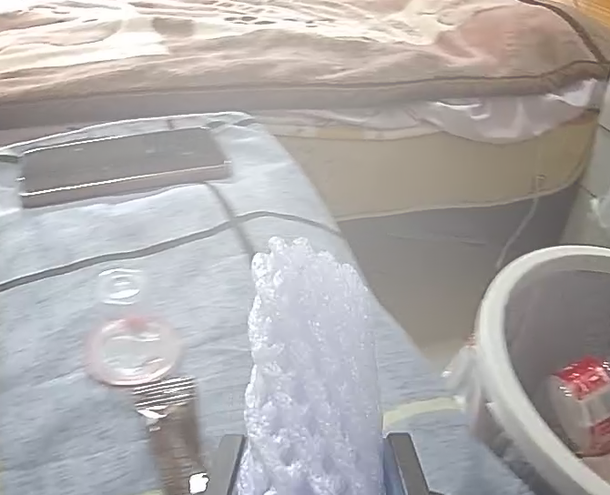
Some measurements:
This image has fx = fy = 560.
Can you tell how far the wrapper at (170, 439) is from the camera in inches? 8.3
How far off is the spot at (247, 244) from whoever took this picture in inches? 12.8
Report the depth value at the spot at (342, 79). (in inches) 33.2
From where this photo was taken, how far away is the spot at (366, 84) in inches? 33.4
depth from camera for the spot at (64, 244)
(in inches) 12.7
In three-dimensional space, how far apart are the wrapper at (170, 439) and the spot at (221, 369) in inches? 2.0
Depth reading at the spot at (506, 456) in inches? 9.9
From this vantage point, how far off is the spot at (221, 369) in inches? 10.1
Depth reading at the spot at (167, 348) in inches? 10.3
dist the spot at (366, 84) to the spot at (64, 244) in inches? 24.8
